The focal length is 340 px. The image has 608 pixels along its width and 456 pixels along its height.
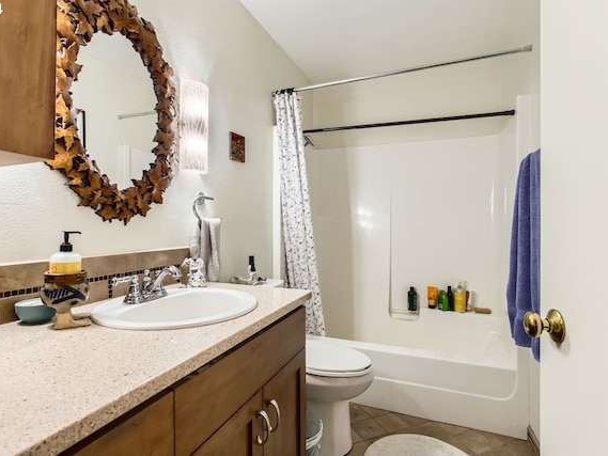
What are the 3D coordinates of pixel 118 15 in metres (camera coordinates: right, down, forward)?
(-0.66, -0.75, 1.18)

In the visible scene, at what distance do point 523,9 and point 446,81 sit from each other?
0.87 meters

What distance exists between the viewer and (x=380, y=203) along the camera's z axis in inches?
118

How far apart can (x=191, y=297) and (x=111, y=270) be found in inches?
11.4

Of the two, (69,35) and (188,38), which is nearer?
(69,35)

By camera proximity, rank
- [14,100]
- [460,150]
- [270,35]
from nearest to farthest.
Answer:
[14,100] < [270,35] < [460,150]

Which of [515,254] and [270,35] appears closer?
[515,254]

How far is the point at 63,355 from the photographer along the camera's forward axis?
655 millimetres

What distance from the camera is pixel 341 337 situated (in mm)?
3079

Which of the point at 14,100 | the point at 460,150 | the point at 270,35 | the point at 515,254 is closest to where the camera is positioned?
the point at 14,100

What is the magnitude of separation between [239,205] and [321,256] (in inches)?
52.8

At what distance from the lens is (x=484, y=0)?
1.96 metres

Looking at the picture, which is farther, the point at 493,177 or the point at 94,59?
the point at 493,177

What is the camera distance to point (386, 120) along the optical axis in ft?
10.0

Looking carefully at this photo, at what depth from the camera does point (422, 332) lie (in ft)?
9.05

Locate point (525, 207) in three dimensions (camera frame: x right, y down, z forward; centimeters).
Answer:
(91, -8, 142)

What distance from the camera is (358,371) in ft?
5.05

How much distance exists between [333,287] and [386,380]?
3.79 ft

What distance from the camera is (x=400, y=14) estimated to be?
209 centimetres

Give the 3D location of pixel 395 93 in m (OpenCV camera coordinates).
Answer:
(0.81, -1.19, 3.01)

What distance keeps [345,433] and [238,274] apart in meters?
0.99

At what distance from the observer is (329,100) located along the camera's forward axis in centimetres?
321

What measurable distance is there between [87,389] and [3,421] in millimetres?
104
